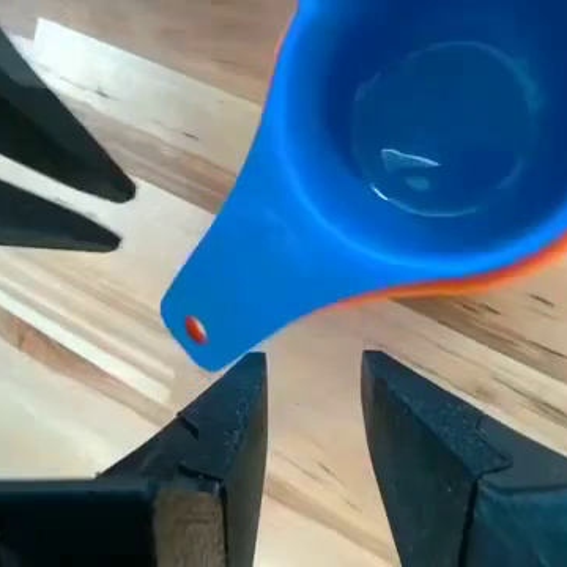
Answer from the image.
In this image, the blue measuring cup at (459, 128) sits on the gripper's right.
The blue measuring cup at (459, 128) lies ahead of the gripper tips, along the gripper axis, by 5.4 centimeters.
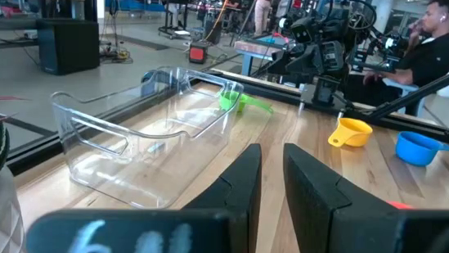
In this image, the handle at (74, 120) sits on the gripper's left.
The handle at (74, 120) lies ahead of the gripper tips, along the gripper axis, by 17.0 centimeters.
